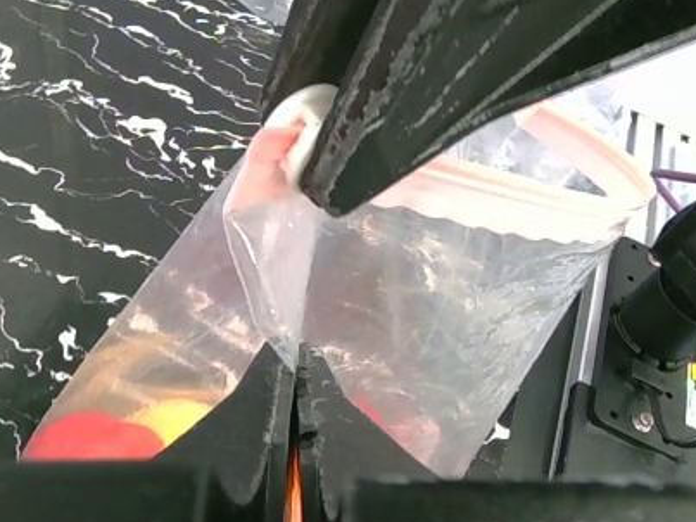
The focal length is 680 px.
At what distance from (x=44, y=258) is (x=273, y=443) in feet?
1.341

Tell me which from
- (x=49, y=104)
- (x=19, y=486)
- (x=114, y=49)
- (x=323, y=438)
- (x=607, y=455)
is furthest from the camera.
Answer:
(x=114, y=49)

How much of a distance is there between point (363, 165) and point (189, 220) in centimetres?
41.9

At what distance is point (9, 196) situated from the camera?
0.470 metres

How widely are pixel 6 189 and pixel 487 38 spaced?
0.466 metres

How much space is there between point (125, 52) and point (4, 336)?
302 mm

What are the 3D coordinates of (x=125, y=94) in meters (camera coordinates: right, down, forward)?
(-0.190, -0.142, 0.563)

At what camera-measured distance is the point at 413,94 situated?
0.092 meters

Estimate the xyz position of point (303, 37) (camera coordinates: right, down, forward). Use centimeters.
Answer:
(-0.7, -3.2, 9.7)

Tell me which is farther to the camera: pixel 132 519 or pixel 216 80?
pixel 216 80

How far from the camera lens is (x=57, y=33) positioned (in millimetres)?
587

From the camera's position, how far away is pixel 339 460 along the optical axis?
82mm

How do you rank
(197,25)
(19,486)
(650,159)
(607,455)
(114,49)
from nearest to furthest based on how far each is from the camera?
1. (19,486)
2. (607,455)
3. (114,49)
4. (197,25)
5. (650,159)

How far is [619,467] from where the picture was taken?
46.9 cm

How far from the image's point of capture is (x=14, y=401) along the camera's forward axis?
1.255 ft

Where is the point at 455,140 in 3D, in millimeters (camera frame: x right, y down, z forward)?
(17, -19, 110)

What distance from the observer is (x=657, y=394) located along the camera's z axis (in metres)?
0.512

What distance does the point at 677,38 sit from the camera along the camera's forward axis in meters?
0.104

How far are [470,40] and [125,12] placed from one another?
0.622 m

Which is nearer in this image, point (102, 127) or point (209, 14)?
point (102, 127)

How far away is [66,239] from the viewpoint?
18.14 inches

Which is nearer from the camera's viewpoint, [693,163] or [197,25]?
[197,25]

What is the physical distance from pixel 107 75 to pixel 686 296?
487 mm
